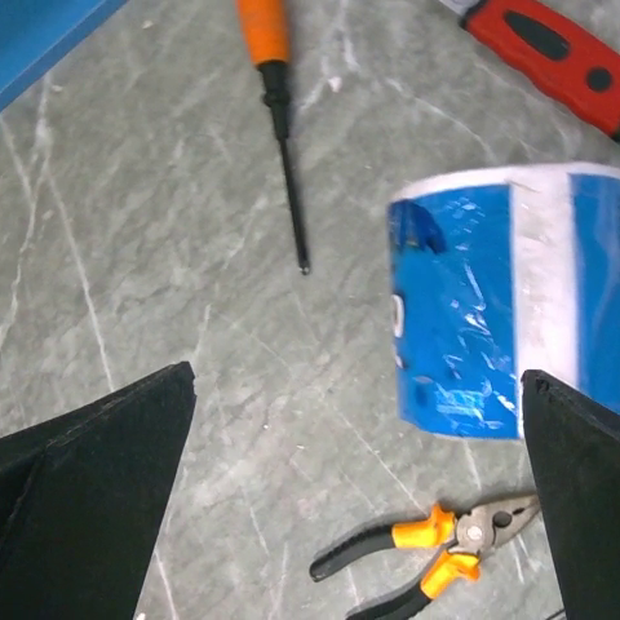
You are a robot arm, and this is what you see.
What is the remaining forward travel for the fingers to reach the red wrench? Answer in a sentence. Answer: I'd say 19.7 centimetres.
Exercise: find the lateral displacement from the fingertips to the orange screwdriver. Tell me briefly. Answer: Maybe 5.2 centimetres left.
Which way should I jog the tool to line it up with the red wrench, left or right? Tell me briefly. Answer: Right.
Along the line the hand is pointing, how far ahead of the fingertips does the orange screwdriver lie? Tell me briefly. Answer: Estimated 22.7 centimetres.
